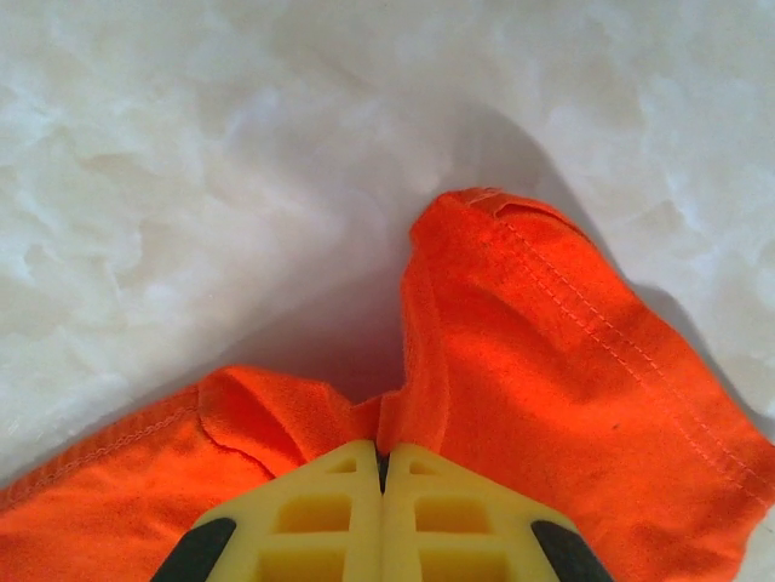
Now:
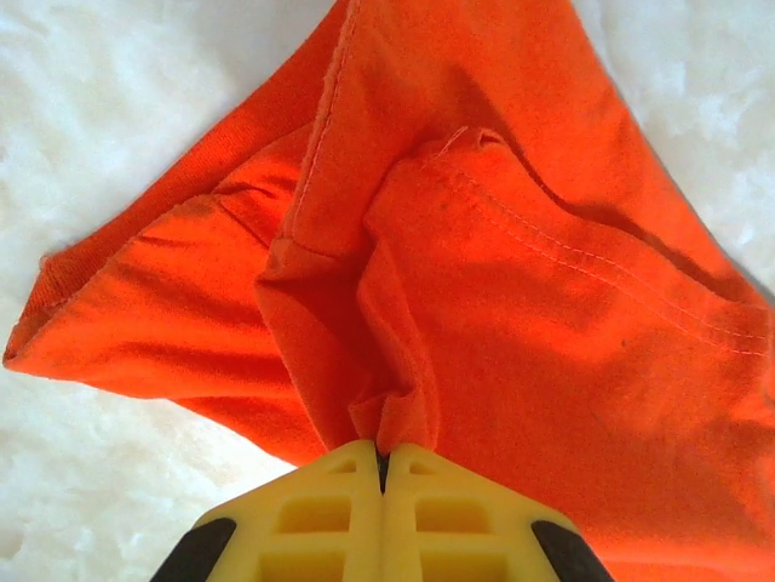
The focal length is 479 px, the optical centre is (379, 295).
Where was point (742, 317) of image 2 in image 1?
out of view
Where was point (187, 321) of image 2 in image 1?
out of view
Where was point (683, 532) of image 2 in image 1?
out of view
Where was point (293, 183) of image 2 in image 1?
out of view
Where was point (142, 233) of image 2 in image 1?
out of view
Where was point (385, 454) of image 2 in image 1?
on the gripper
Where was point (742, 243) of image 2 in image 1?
out of view
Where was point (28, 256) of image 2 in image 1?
out of view
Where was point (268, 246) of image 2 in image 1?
out of view
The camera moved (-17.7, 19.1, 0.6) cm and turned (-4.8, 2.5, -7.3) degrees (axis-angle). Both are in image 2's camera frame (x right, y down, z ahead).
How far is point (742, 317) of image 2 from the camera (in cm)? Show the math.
In image 1: out of view, so can't triangulate
Depth by eye ≈ 19.2 cm
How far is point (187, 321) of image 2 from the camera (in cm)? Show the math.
In image 1: out of view, so can't triangulate
Depth by eye ≈ 16.1 cm
